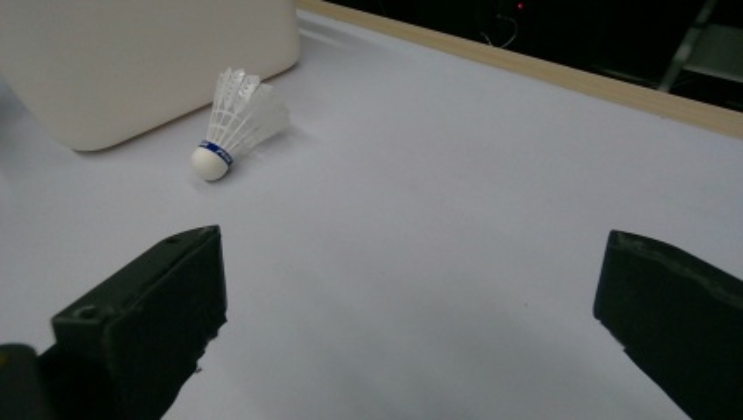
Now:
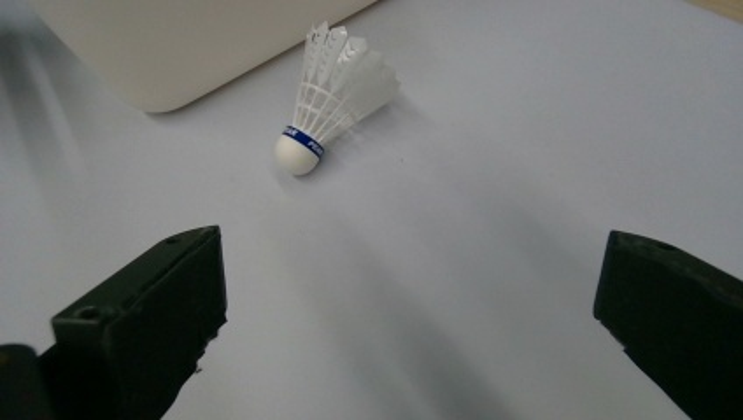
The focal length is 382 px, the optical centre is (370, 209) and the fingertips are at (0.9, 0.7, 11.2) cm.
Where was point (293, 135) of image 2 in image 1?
[206, 146]
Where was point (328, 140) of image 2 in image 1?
[236, 154]
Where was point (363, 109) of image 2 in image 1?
[263, 131]
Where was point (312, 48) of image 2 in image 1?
[220, 85]
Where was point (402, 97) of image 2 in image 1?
[293, 127]
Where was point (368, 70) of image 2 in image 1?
[263, 98]
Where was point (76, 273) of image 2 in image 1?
out of view
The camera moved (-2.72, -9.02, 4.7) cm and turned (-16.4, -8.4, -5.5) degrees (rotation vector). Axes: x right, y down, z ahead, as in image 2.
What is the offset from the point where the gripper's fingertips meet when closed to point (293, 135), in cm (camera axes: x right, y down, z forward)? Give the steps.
Match in image 1: (206, 146)
Lens distortion: small
Without the rotation = (206, 146) rotated by (16.4, 8.4, 5.5) degrees = (269, 17)
Shift in y = 17 - 135 = -118 px
Pixels from centre = 17 - 209 = -192 px
Depth = (focal length × move down - pixels from centre × move ahead) / shift = (382 × (-9.02) - (-192) × 4.7) / (-118) = (-3445.64 - (-902.4)) / (-118) = -2543.24 / (-118) = 21.6 cm
Right of the camera = (x - centre x) × depth / focal length = (293 - 370) × 21.6 / 382 = -4.4 cm
Down from the camera = (y - centre y) × depth / focal length = (135 - 209) × 21.6 / 382 = -4.2 cm
Offset = (right, down, depth) - fingertips = (-4.4, -4.2, 21.6) - (0.9, 0.7, 11.2) = (-5.3, -4.9, 10.4) cm
Would the fingertips close on that exact spot? no
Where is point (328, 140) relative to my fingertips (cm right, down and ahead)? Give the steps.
Match in image 1: (236, 154)
Lens distortion: small
Without the rotation = (236, 154) rotated by (16.4, 8.4, 5.5) degrees = (299, 28)
Shift in y = 28 - 140 = -112 px
Pixels from centre = 28 - 209 = -181 px
Depth = (focal length × move down - pixels from centre × move ahead) / shift = (382 × (-9.02) - (-181) × 4.7) / (-112) = (-3445.64 - (-850.7)) / (-112) = -2594.94 / (-112) = 23.2 cm
Right of the camera = (x - centre x) × depth / focal length = (328 - 370) × 23.2 / 382 = -2.6 cm
Down from the camera = (y - centre y) × depth / focal length = (140 - 209) × 23.2 / 382 = -4.2 cm
Offset = (right, down, depth) - fingertips = (-2.6, -4.2, 23.2) - (0.9, 0.7, 11.2) = (-3.5, -4.9, 12.0) cm
Would the fingertips close on that exact spot? no
